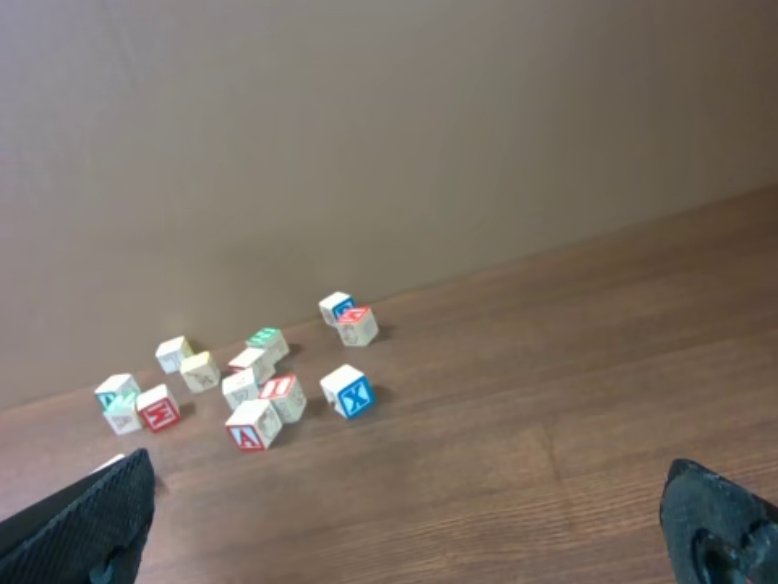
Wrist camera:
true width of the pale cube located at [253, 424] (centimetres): 4
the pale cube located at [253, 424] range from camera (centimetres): 42
